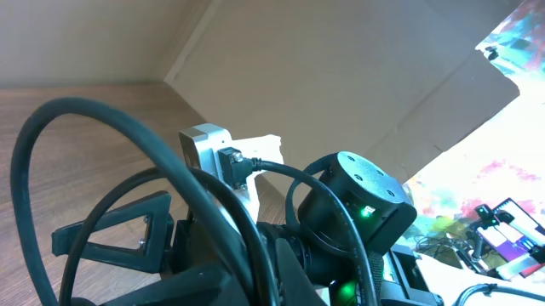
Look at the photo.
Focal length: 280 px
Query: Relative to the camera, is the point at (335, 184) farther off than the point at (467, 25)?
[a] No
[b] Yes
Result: [a]
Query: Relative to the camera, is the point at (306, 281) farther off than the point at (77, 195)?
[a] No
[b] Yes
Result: [a]
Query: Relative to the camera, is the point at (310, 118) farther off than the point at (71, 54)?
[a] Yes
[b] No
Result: [a]
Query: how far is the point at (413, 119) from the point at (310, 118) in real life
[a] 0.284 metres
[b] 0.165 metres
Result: [a]
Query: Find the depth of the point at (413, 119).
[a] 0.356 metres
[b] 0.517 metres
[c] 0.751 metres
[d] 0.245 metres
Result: [c]
